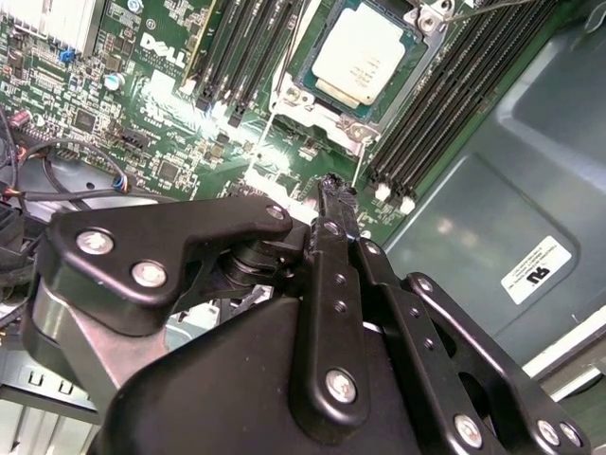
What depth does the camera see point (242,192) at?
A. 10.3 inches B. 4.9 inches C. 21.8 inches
A. 10.3 inches
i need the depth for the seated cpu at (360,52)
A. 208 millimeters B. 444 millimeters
A. 208 millimeters
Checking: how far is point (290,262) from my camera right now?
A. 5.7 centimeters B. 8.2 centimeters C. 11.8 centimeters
C. 11.8 centimeters
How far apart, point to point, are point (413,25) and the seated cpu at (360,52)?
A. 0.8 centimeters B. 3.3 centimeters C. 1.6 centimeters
B. 3.3 centimeters
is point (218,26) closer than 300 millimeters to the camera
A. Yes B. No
A. Yes
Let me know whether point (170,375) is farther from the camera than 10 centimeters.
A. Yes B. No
B. No
